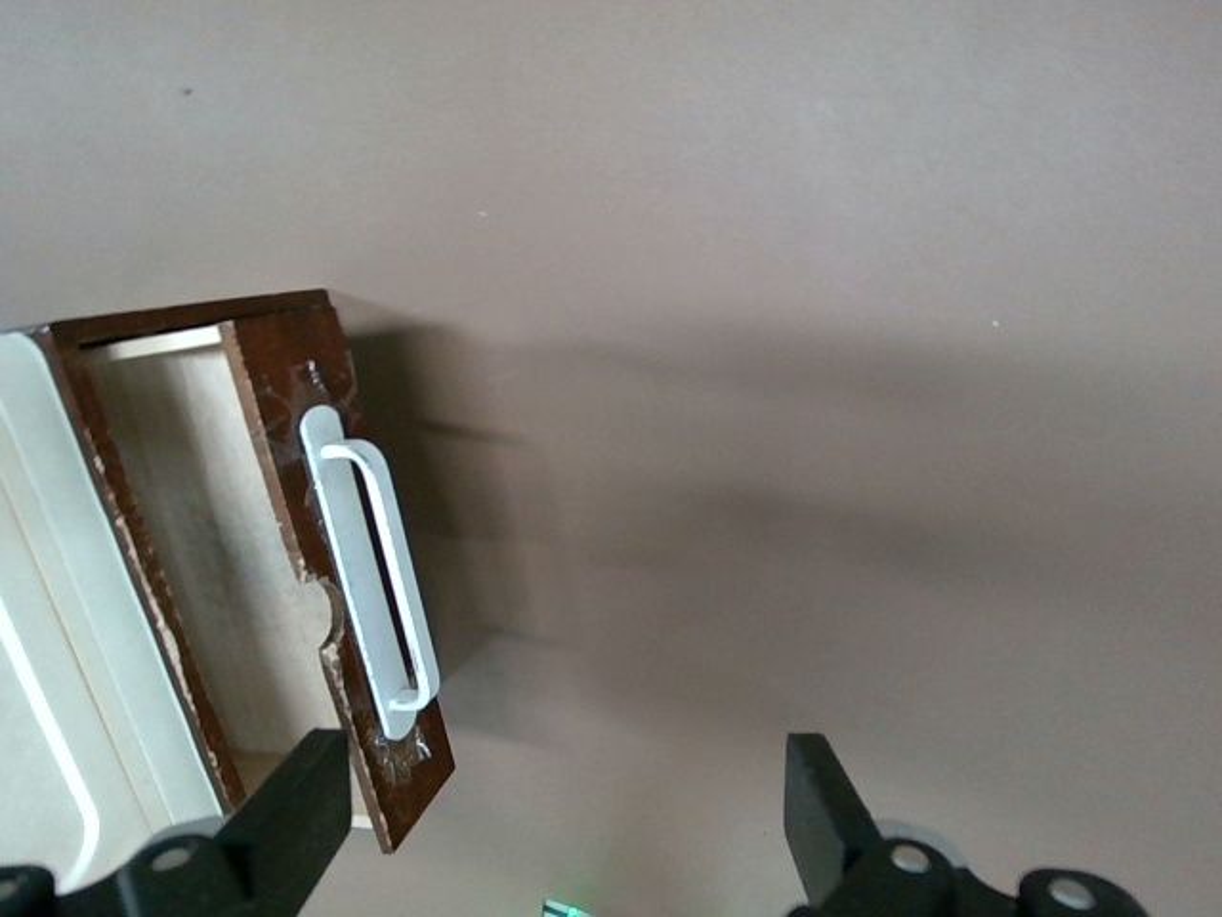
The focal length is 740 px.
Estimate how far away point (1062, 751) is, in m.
0.489
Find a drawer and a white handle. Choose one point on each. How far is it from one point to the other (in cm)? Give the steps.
Drawer: pixel (243, 488), depth: about 48.9 cm
White handle: pixel (329, 453), depth: about 40.9 cm
Gap in the image plane: about 9.1 cm
Depth gap = 48.9 - 40.9 = 8.0 cm
Total distance = sqrt(gap in the image plane^2 + depth gap^2) = sqrt(9.1^2 + 8.0^2) = 12.1 cm
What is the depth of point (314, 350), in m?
0.419
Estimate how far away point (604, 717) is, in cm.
61.1
